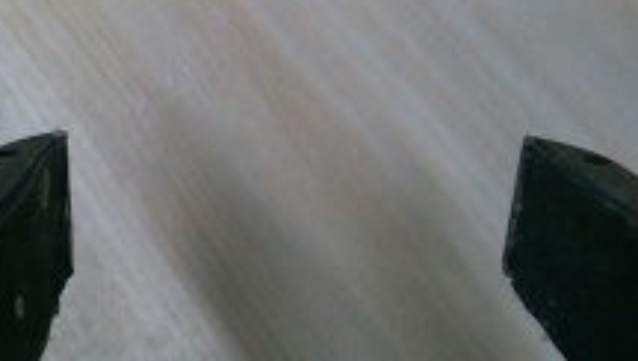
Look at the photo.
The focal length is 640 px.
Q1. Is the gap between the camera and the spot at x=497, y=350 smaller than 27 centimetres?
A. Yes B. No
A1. A

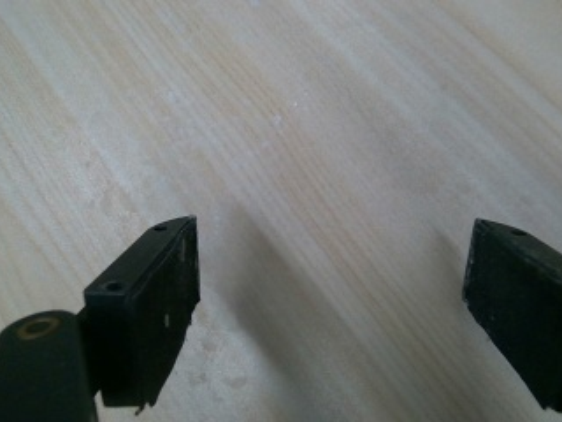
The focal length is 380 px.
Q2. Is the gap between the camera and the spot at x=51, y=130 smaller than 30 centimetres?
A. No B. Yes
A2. B

